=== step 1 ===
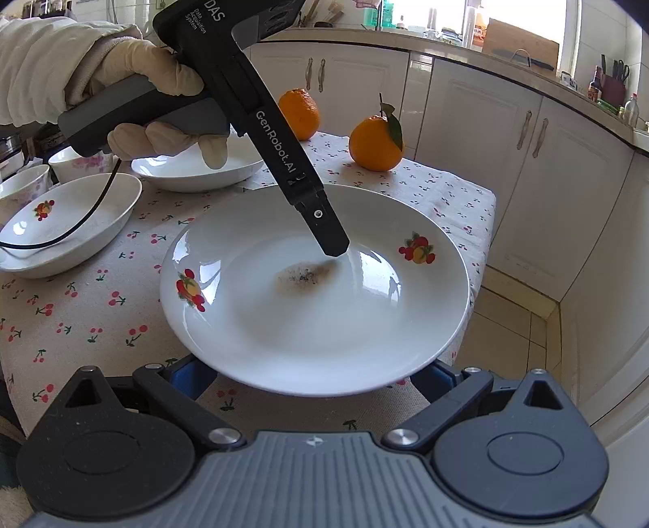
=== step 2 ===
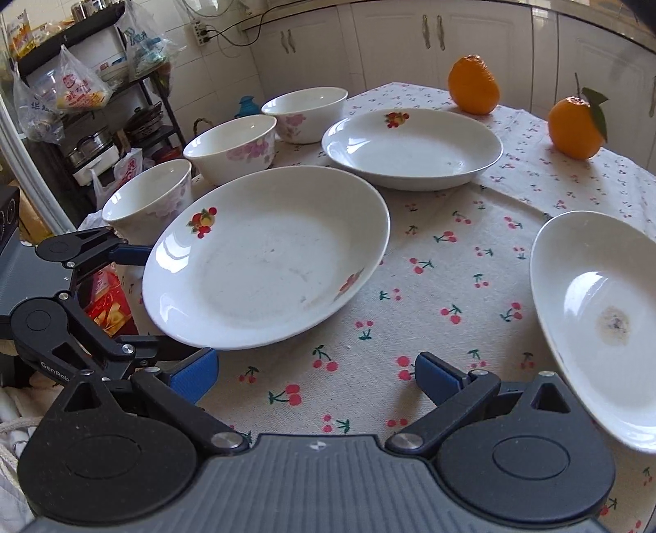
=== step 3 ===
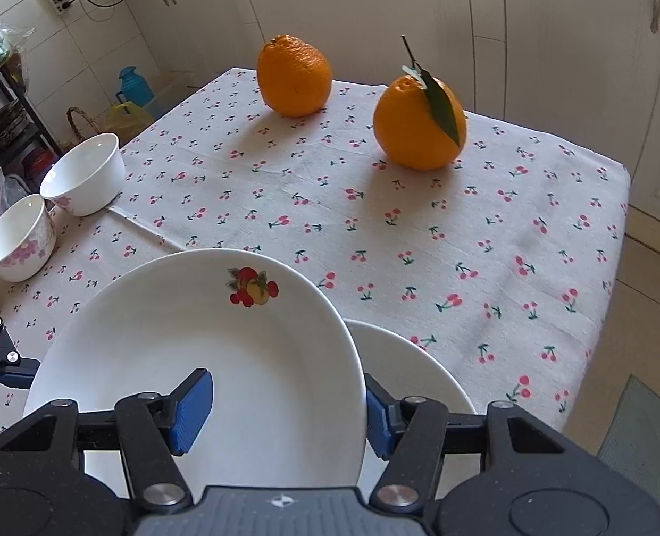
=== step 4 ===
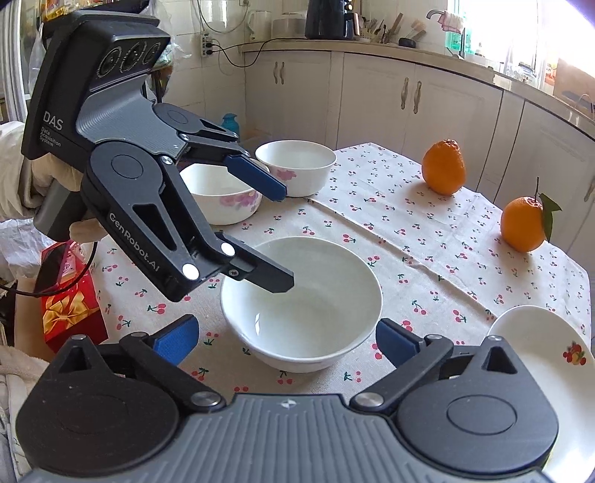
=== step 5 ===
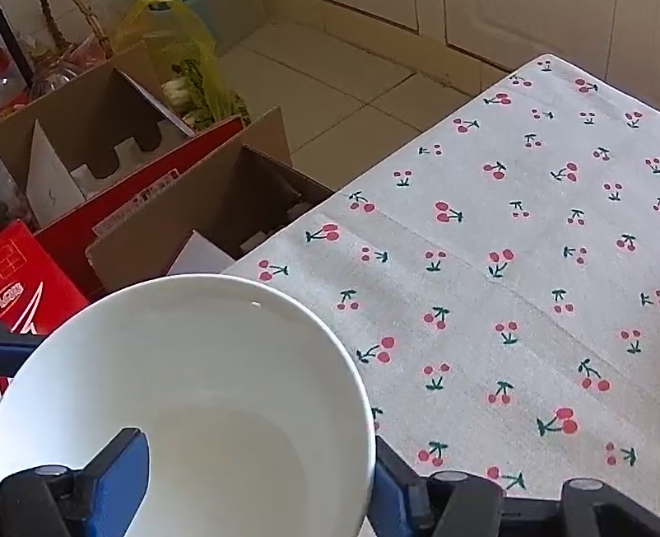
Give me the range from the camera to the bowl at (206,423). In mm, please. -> 164 millimetres
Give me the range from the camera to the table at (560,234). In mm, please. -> 307 millimetres
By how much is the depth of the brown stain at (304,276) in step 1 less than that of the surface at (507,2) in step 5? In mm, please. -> 893 millimetres
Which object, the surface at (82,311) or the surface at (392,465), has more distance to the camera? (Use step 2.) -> the surface at (82,311)
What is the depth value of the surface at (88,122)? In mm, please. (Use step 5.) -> 950 millimetres
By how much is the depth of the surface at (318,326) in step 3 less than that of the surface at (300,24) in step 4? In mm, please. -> 1083 millimetres
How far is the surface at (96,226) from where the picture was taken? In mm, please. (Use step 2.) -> 684 millimetres
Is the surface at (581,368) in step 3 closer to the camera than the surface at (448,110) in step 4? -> yes
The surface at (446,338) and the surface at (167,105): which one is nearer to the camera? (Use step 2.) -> the surface at (446,338)
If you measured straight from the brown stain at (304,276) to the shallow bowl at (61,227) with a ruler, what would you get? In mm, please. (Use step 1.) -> 290 millimetres
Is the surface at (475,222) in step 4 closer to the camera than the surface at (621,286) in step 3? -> yes
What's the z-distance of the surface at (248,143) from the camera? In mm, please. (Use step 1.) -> 392 millimetres
